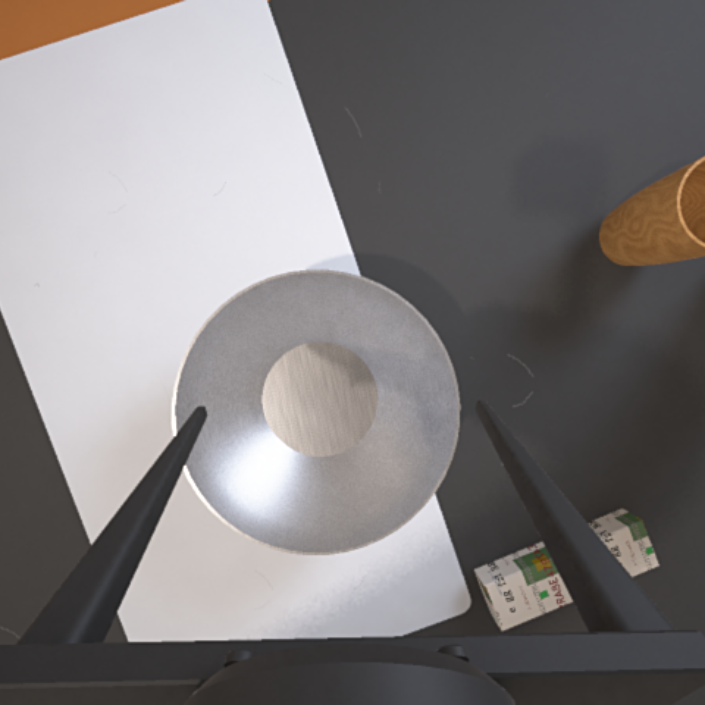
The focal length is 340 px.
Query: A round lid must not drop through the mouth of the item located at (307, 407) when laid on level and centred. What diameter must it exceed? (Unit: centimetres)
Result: 13 centimetres
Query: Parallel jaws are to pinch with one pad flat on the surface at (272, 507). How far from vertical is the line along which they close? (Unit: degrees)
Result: 52 degrees
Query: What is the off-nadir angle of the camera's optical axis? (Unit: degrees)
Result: 4 degrees
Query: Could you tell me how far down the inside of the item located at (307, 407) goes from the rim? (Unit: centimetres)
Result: 4 centimetres
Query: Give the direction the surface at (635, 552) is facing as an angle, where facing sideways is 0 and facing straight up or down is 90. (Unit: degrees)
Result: 90 degrees
